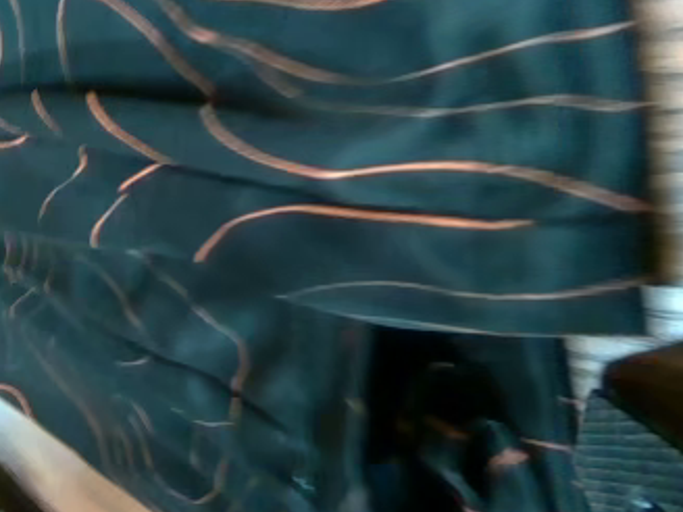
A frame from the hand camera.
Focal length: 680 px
From the viewpoint of this photo, the patterned fabric seen at [211, 36] is 12.4 centimeters away.
The off-center distance of the patterned fabric seen at [211, 36] from the gripper centerline is 1.3 centimeters left.
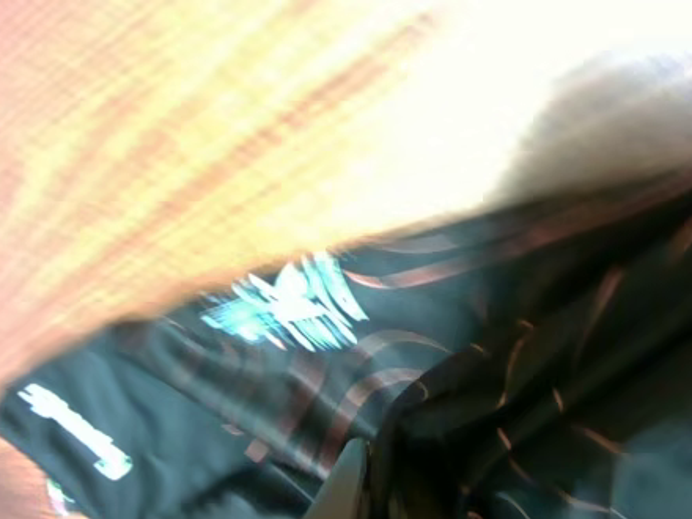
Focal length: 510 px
From the viewpoint of this photo, the small logo seen at [47, 406] is 23.7 centimeters away.
The off-center distance of the small logo seen at [47, 406] from the gripper centerline is 15.5 centimeters left.
